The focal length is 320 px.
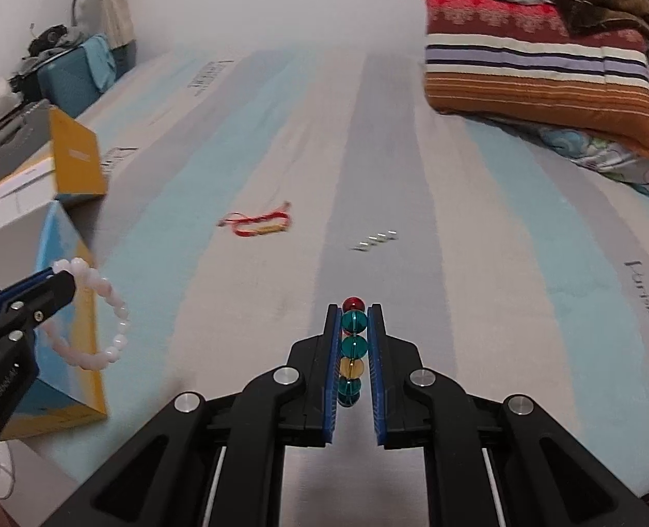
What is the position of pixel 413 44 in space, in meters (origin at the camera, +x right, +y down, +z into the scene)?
(0.313, -0.808, 0.940)

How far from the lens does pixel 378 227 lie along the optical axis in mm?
416

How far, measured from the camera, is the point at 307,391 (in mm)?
75

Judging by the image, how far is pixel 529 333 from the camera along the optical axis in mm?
297

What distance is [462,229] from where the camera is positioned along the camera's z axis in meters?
0.41

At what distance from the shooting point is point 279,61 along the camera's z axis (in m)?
0.93

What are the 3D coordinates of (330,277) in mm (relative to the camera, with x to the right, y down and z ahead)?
(7, 16, 359)

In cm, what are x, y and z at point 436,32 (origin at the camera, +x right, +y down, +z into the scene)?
(28.1, -60.7, 63.6)

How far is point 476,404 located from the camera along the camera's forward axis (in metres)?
0.07

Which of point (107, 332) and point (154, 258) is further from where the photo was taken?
point (154, 258)

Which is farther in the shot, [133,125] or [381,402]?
[133,125]

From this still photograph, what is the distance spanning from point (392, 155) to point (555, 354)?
0.44 m

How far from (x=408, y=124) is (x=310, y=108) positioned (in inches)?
9.33

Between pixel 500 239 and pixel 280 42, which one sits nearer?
pixel 500 239

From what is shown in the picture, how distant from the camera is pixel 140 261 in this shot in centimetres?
37.5

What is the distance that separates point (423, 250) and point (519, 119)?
0.57 m

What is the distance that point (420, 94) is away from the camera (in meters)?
0.78

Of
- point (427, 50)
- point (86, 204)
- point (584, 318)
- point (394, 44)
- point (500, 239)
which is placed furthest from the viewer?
point (394, 44)

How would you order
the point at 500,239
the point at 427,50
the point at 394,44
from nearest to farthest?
the point at 500,239
the point at 427,50
the point at 394,44

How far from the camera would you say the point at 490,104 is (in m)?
0.63

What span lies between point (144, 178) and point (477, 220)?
1.904 feet

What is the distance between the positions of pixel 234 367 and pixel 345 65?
3.169 feet

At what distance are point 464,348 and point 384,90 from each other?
75.0cm
